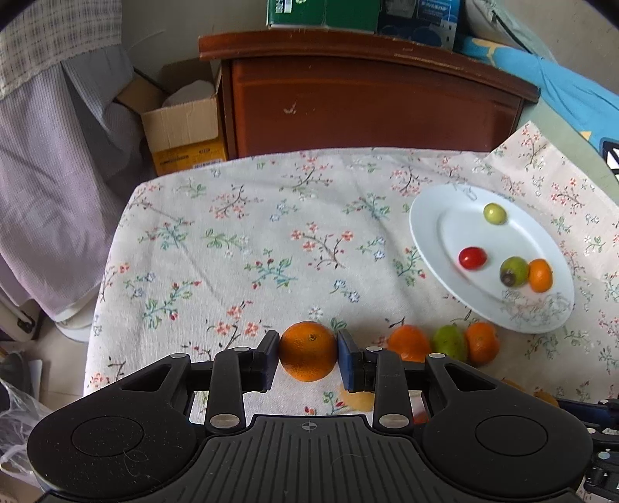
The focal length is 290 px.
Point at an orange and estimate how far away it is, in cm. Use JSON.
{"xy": [308, 351], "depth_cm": 13.7}
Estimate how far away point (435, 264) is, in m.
0.221
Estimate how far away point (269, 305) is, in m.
0.207
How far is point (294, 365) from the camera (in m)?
0.137
